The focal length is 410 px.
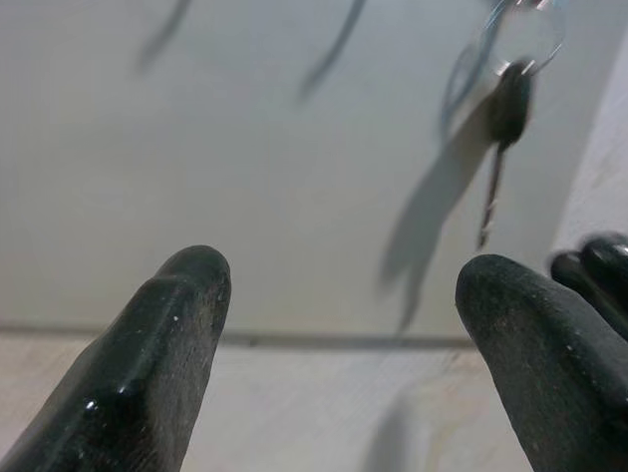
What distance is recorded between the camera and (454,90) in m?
0.18

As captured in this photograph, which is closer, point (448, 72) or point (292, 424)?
point (448, 72)

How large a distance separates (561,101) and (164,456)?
215mm

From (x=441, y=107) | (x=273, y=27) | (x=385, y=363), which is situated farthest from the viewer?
(x=385, y=363)

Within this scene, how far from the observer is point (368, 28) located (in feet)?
0.54

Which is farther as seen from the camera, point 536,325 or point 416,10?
point 416,10

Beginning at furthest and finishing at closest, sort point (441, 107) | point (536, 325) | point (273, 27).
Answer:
point (441, 107) → point (273, 27) → point (536, 325)

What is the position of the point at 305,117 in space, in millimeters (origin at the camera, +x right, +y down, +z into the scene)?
(-4, -50, 169)

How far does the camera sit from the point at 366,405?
0.22 meters

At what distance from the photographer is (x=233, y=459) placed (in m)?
0.21

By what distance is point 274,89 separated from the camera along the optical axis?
0.536ft

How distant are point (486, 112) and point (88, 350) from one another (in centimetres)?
18.4

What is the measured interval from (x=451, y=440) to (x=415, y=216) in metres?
0.14

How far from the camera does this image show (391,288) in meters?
0.21

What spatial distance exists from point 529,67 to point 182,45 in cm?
14.8

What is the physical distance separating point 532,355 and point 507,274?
0.02 meters

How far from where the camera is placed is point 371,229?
0.628 ft

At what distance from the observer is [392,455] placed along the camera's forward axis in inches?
9.28

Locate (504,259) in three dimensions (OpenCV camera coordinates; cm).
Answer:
(4.4, 0.6, 9.3)

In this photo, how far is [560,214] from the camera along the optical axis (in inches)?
8.36

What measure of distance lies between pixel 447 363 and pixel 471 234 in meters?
0.07

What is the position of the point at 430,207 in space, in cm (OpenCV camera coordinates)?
(5.6, -1.4, 19.4)

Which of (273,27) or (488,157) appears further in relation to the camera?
(488,157)
